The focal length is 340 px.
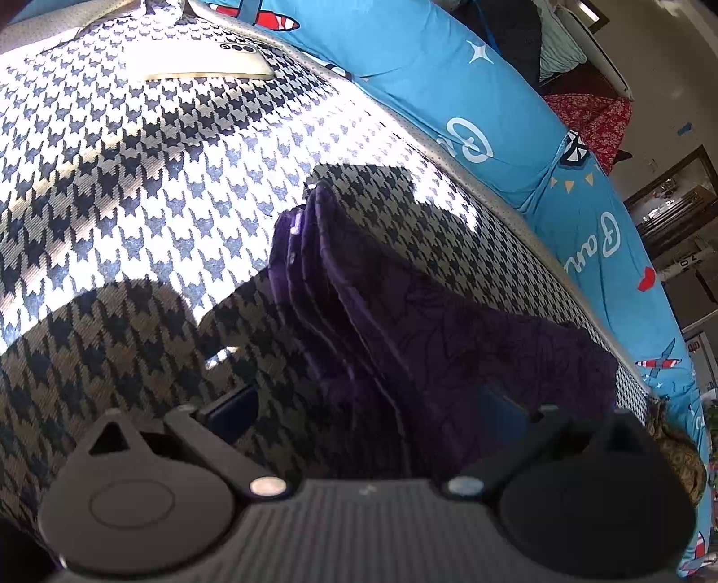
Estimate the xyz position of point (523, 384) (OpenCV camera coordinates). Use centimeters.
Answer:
(14.8, 7.1, 28.5)

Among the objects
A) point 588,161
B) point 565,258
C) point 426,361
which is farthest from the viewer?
point 565,258

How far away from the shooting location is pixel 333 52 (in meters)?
0.344

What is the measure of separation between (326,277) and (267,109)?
19.5 cm

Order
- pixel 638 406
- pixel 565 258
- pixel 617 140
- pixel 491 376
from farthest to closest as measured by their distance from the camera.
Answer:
pixel 617 140 → pixel 638 406 → pixel 565 258 → pixel 491 376

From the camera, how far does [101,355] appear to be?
0.402 feet

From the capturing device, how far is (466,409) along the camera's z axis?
235 millimetres

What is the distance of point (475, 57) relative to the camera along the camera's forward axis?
1.085 feet

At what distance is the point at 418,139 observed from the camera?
15.05 inches

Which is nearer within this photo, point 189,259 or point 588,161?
point 189,259

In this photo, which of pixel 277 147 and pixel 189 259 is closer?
pixel 189 259

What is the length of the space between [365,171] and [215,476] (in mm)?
300

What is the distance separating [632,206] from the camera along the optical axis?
9.903 feet

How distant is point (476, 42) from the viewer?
32.3cm

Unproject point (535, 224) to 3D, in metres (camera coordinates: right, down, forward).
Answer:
(0.261, -0.132, 0.459)

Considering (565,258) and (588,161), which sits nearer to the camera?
(588,161)

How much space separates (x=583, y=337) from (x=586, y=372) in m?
0.046

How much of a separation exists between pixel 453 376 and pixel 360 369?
0.085 m

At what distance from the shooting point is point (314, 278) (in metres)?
0.199

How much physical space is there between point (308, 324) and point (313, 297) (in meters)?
0.017

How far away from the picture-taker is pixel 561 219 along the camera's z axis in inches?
17.66

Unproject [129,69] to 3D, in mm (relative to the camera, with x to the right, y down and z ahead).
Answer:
(-214, -217, 183)

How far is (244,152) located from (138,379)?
18.3cm
